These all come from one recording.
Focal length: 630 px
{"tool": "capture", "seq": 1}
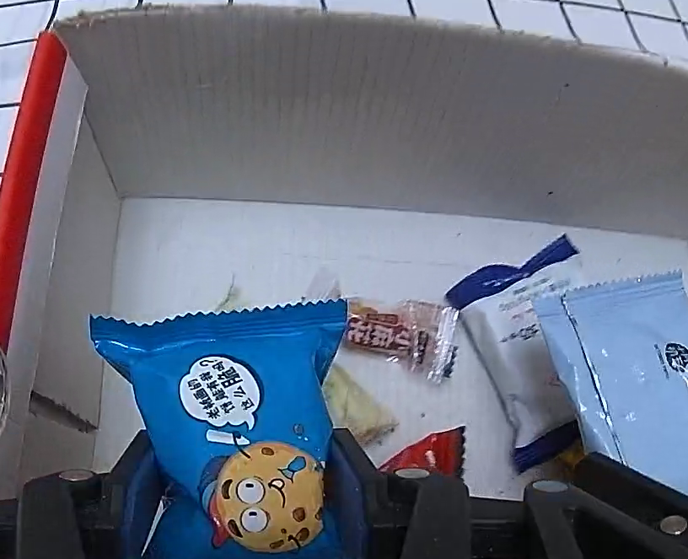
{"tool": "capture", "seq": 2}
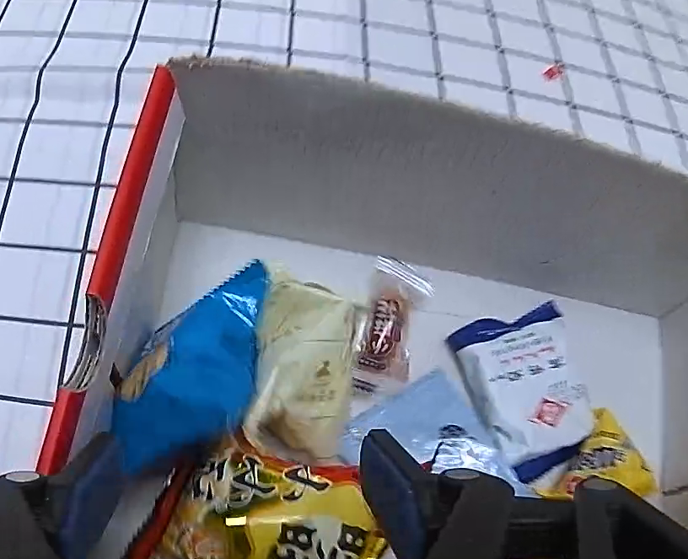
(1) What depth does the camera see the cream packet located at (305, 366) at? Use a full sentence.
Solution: The distance from the camera to the cream packet located at (305, 366) is 232 mm.
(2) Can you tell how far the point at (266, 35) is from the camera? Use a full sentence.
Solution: The photo places the point at (266, 35) at a depth of 368 mm.
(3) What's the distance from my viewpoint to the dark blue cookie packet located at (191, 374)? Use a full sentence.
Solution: Relative to the camera, the dark blue cookie packet located at (191, 374) sits at a depth of 211 mm.
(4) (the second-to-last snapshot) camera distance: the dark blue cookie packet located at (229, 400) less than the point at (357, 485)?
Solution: Nope.
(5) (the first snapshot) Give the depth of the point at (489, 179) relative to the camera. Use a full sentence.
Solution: In camera coordinates, the point at (489, 179) has a depth of 245 mm.
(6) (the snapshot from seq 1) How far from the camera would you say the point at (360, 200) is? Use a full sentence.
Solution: The distance from the camera to the point at (360, 200) is 260 mm.
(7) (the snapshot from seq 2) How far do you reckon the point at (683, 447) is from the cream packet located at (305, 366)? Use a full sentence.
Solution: The point at (683, 447) and the cream packet located at (305, 366) are 206 mm apart.
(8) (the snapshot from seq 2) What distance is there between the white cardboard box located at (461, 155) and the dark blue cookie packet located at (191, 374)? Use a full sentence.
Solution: The white cardboard box located at (461, 155) and the dark blue cookie packet located at (191, 374) are 132 mm apart.
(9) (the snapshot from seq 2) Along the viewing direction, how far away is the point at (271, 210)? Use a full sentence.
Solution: From the lens, the point at (271, 210) is about 285 mm away.
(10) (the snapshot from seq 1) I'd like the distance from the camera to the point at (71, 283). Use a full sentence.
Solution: The range from the camera to the point at (71, 283) is 181 mm.
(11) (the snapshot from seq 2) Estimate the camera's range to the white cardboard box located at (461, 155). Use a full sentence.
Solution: The distance from the camera to the white cardboard box located at (461, 155) is 243 mm.
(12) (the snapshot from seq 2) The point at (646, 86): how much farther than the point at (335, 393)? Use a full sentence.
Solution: Depth-wise, the point at (646, 86) exceeds the point at (335, 393) by 193 mm.
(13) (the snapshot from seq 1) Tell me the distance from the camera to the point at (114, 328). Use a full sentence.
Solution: The z-distance from the camera to the point at (114, 328) is 145 mm.
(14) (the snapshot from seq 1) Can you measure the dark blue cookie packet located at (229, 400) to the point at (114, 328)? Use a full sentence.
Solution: A string stretched from the dark blue cookie packet located at (229, 400) to the point at (114, 328) would measure 35 mm.
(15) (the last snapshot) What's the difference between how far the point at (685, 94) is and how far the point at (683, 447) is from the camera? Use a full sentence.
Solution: The depth of the point at (685, 94) minus the depth of the point at (683, 447) comes out to 148 mm.
